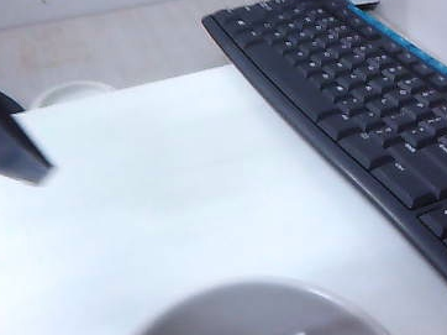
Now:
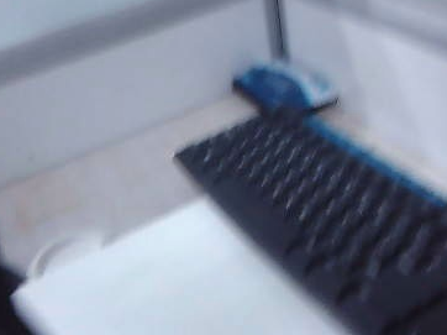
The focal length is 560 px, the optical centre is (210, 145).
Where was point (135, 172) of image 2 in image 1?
[152, 37]
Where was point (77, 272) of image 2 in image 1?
[86, 108]
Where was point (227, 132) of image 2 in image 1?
[264, 3]
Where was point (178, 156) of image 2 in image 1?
[209, 17]
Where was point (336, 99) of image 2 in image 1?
[377, 2]
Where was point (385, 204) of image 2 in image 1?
[429, 92]
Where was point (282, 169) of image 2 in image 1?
[320, 45]
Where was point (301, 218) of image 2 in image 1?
[338, 90]
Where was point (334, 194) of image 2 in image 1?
[375, 74]
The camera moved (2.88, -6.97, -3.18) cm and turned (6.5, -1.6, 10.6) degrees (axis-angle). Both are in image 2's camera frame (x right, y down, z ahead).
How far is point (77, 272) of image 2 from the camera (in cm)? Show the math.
Match in image 1: (86, 108)
Lens distortion: small
With the camera's turn undone = (86, 108) rotated by (-6.5, 1.6, -10.6) degrees = (103, 193)
Disparity in y = 193 - 272 = -79 px
Pixels from centre = 193 - 145 = 48 px
Depth = (focal length * move down - pixels from centre * move ahead) / disparity = (560 * (-6.97) - 48 * (-3.18)) / (-79) = (-3903.2 - (-152.64)) / (-79) = -3750.56 / (-79) = 47.5 cm
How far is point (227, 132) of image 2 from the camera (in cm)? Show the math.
Match in image 1: (264, 3)
Lens distortion: small
With the camera's turn undone = (264, 3) rotated by (-6.5, 1.6, -10.6) degrees = (258, 60)
Disparity in y = 60 - 132 = -72 px
Pixels from centre = 60 - 145 = -85 px
Depth = (focal length * move down - pixels from centre * move ahead) / disparity = (560 * (-6.97) - (-85) * (-3.18)) / (-72) = (-3903.2 - 270.3) / (-72) = -4173.5 / (-72) = 58.0 cm
